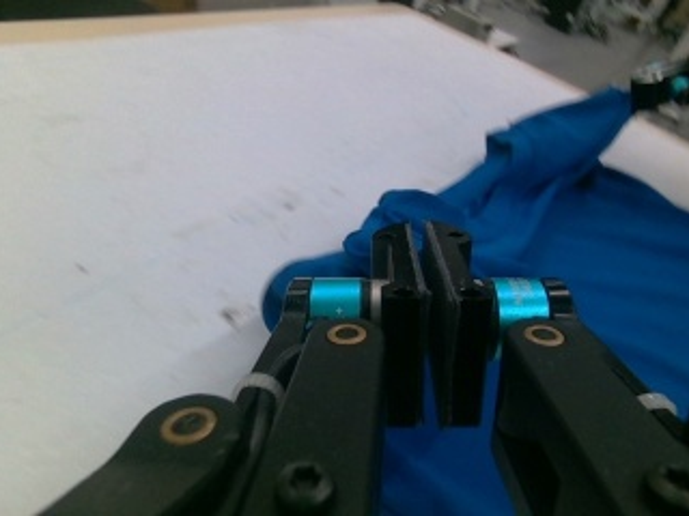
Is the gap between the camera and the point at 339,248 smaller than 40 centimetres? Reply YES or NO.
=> YES.
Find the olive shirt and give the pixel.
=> Olive shirt not found.
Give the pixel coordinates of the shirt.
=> 675,291
